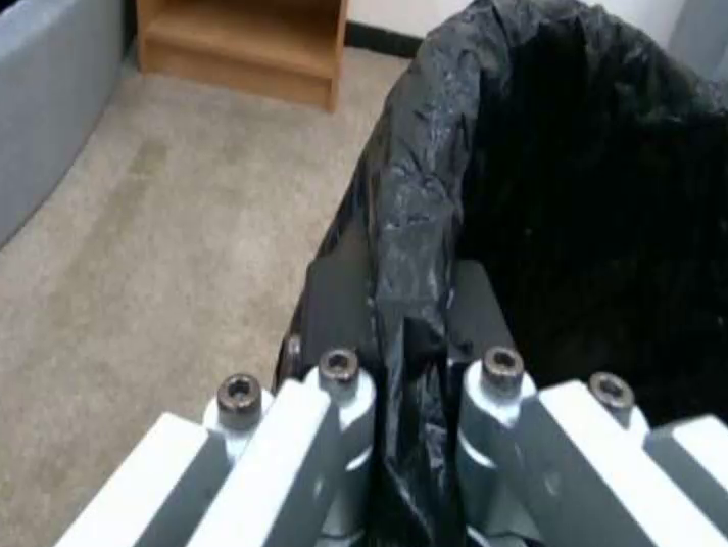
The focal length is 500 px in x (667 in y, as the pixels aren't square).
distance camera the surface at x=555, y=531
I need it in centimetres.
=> 7.7 cm.
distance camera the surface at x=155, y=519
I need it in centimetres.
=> 6.6 cm.
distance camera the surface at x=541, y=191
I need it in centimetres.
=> 20.1 cm.
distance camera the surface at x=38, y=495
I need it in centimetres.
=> 43.3 cm.
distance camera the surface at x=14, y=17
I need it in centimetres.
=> 59.3 cm.
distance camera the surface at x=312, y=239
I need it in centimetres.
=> 74.1 cm.
